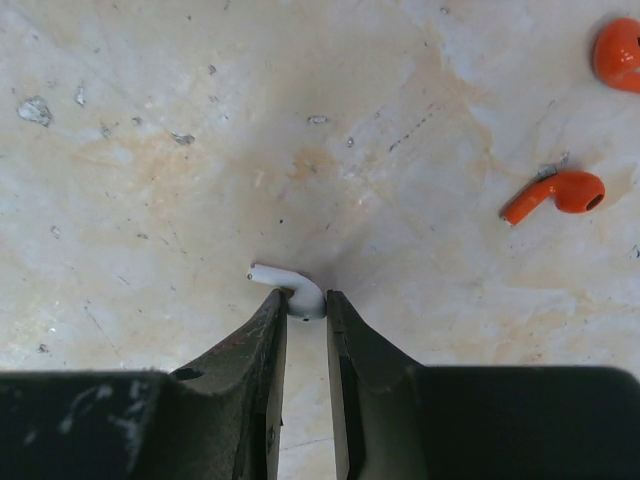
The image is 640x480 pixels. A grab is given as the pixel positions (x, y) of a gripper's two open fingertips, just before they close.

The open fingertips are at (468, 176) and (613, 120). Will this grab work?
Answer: No

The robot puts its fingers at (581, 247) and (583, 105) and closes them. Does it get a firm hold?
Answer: Yes

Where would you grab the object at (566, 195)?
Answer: [[476, 222], [613, 175]]

